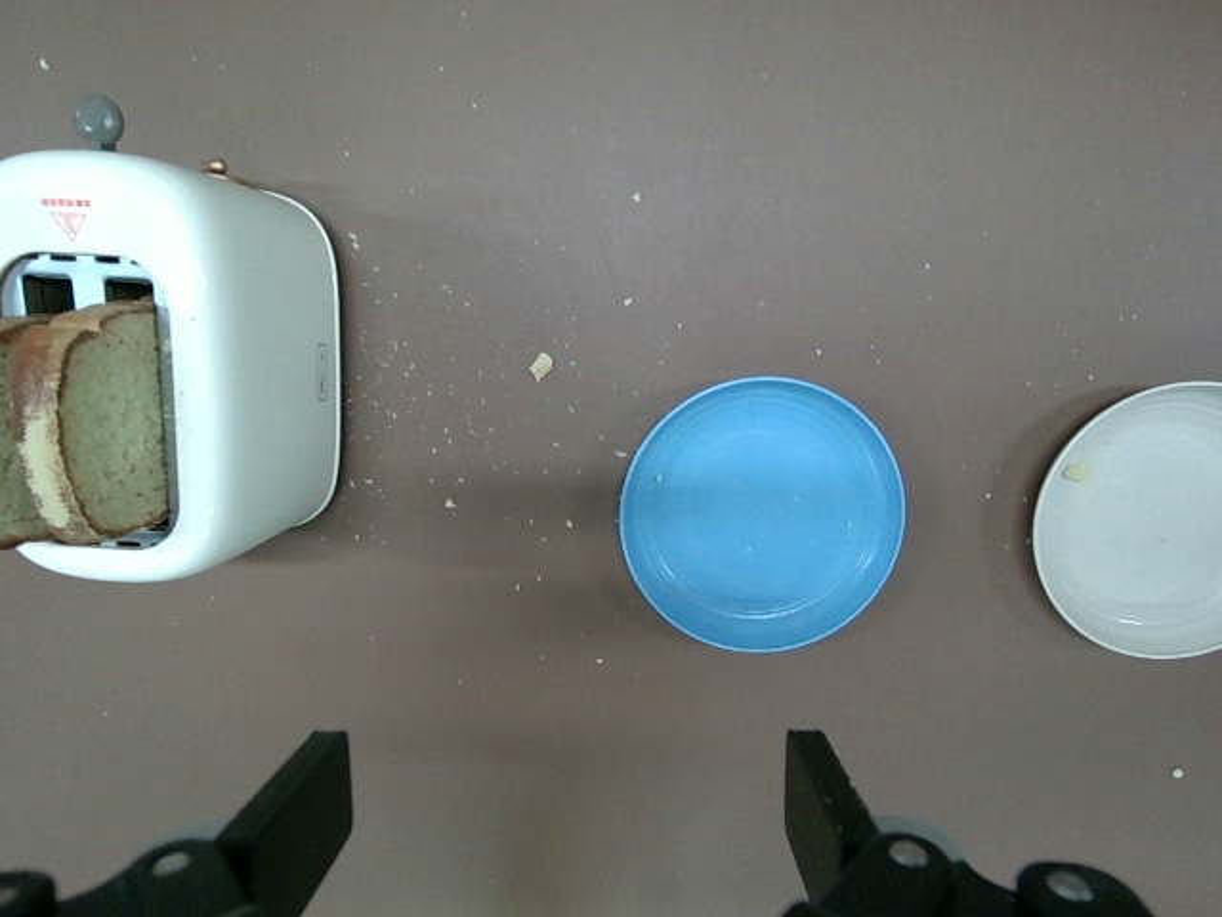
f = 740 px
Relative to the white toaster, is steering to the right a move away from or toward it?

away from

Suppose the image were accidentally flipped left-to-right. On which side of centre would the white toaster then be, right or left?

right

